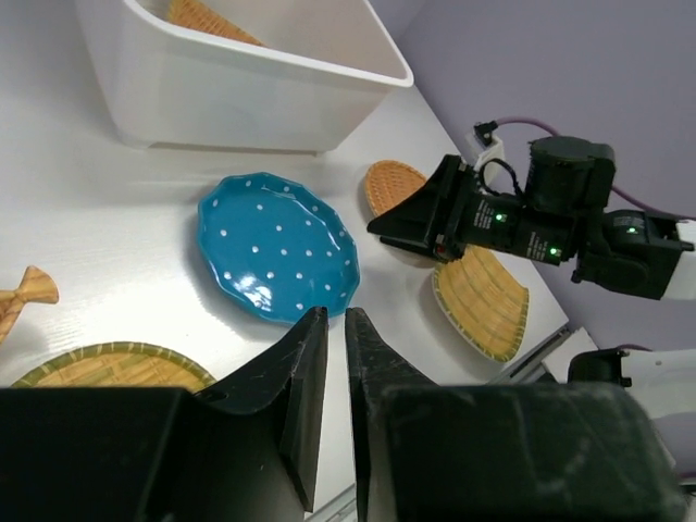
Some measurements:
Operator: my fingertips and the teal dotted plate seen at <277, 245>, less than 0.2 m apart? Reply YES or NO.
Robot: NO
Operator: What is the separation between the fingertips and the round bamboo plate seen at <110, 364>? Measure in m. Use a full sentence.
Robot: The gap between the jaw tips and the round bamboo plate seen at <110, 364> is about 0.256 m.
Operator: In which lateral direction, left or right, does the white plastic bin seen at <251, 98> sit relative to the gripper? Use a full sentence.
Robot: The white plastic bin seen at <251, 98> is positioned to the gripper's left.
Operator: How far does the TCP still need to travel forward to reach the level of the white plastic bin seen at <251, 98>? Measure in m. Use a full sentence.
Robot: Looking down the gripper's axis, the fingertips are behind the white plastic bin seen at <251, 98> by 0.326 m.
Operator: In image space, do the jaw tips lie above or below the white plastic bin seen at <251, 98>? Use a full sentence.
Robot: The jaw tips appear below the white plastic bin seen at <251, 98> in the camera image.
